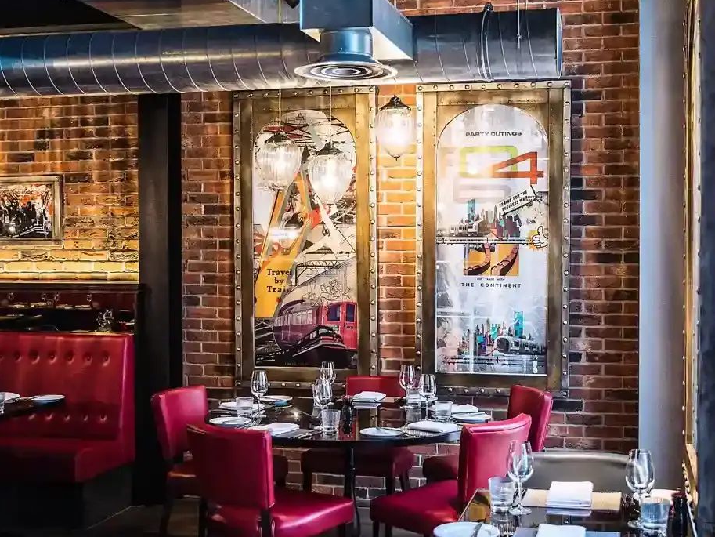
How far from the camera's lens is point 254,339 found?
6114 mm

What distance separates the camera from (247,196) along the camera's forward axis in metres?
6.08

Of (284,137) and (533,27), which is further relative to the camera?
(284,137)

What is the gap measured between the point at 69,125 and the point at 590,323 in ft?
13.0

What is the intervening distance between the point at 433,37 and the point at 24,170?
3.66m

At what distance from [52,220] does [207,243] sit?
140cm

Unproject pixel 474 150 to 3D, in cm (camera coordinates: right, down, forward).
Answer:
(72, -73, 560)

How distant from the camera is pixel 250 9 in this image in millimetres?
4182

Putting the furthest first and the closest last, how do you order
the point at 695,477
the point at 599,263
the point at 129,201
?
the point at 129,201 → the point at 599,263 → the point at 695,477

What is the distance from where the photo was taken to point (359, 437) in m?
4.27

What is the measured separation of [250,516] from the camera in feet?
13.1

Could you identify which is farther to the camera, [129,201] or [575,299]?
[129,201]

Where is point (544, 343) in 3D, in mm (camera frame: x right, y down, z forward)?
(1139, 458, 5513)

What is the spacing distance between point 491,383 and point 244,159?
2162 millimetres

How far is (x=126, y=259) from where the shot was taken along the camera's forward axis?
675 centimetres

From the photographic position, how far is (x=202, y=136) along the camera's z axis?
621 centimetres

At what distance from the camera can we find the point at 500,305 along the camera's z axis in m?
5.59

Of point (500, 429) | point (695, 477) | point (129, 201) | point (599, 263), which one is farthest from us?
point (129, 201)

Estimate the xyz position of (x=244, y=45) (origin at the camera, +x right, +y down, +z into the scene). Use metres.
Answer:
(-0.58, -1.16, 4.83)

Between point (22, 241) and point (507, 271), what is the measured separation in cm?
370

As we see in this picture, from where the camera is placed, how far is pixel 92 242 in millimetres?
6824

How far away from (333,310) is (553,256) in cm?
146

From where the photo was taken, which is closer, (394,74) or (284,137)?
(394,74)
